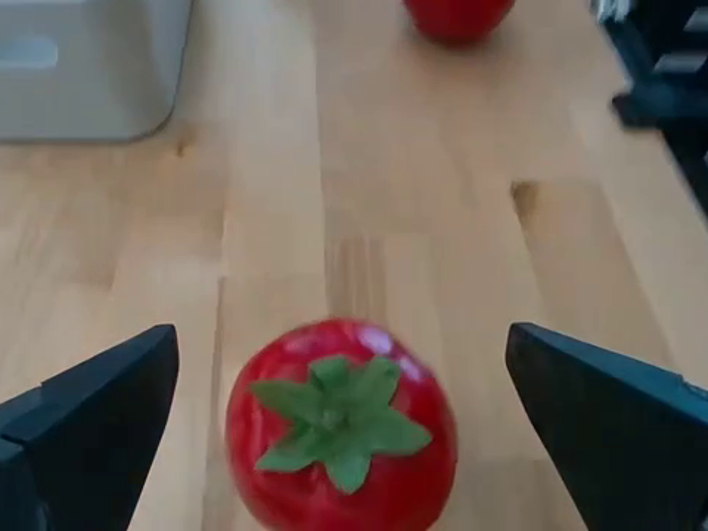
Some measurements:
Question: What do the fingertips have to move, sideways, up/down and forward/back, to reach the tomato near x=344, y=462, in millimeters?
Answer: 1 right, 25 down and 6 back

